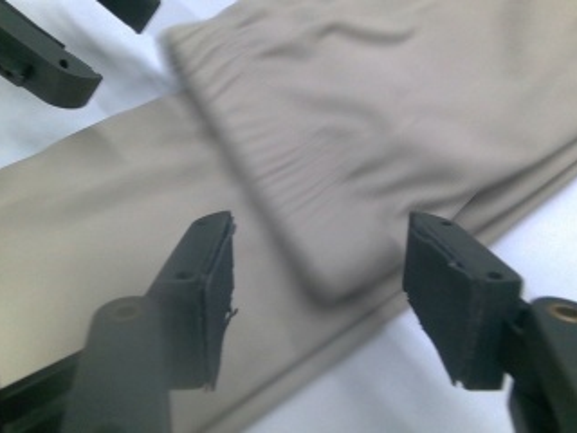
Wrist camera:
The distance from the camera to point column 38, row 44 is 0.128 m.
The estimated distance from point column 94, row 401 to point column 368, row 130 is 0.141 m.
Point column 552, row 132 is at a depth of 0.165 m.
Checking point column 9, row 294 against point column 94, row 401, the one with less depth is point column 94, row 401.
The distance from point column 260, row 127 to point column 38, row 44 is 0.082 m.
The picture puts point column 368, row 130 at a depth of 0.162 m.
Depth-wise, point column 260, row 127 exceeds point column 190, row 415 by 0.047 m.
